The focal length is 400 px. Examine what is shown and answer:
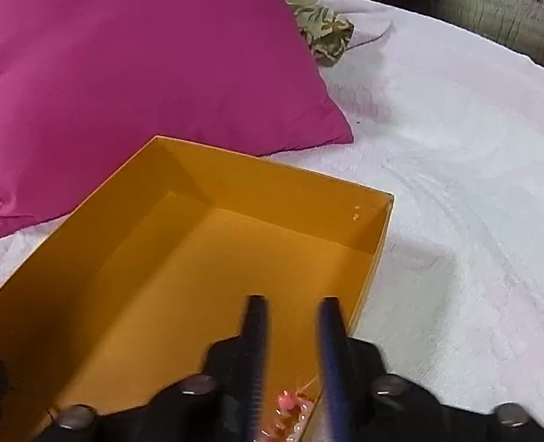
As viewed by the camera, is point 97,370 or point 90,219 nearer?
point 97,370

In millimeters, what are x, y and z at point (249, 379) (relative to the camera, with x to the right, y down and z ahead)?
(-5, 35, 83)

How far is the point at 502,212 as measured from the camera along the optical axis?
35.4 centimetres

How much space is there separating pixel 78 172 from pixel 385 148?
32.0cm

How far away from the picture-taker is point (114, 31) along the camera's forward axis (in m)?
0.302

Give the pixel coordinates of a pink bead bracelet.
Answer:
[282, 435]

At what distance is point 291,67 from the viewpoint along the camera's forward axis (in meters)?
0.401

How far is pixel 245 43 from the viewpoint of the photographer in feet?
1.212

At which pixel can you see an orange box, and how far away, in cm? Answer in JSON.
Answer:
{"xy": [230, 211], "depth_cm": 33.7}

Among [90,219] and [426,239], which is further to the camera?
[426,239]

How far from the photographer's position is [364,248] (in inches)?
11.81

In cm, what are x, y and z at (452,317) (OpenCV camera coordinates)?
(12.8, 7.1, 26.2)

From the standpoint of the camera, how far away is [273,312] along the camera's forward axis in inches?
10.49

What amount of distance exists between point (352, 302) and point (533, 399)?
15.0 cm

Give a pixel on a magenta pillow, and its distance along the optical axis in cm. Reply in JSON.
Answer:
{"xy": [131, 48], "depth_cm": 31.0}

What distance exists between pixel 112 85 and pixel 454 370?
1.104 feet

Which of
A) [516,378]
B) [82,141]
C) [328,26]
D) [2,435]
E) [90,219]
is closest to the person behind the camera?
[2,435]

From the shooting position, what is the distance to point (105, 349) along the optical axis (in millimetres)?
243

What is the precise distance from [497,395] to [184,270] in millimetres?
237

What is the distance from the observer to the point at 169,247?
1.013ft
